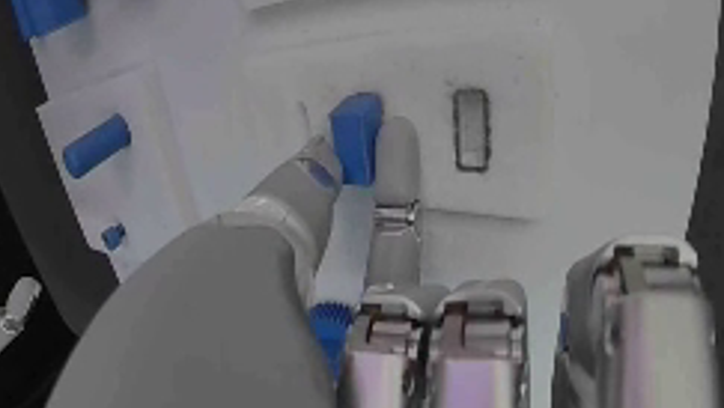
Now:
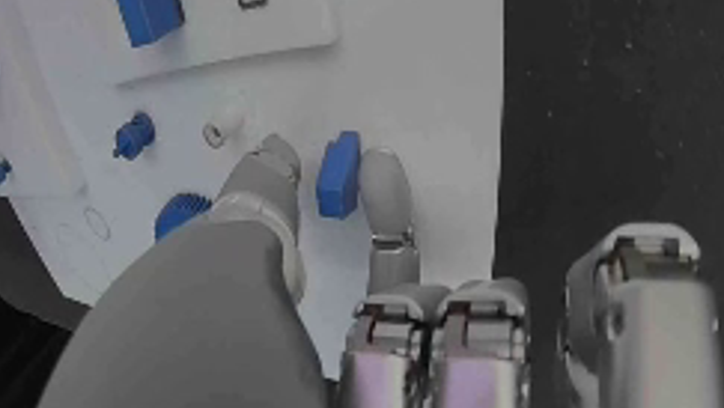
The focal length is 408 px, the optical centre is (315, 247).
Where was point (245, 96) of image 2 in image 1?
[434, 241]
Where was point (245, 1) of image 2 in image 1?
[464, 164]
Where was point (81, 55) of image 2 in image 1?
[240, 154]
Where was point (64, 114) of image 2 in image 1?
[203, 203]
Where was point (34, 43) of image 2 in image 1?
[178, 126]
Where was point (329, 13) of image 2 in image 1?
[546, 195]
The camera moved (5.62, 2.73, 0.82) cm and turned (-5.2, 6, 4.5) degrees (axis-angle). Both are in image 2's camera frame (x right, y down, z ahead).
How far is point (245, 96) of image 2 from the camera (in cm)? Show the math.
In image 1: (434, 241)
Lens distortion: too large to triangulate
Depth: about 15.2 cm
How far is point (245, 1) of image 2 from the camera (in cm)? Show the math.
In image 1: (464, 164)
Lens distortion: too large to triangulate
Depth: about 12.3 cm
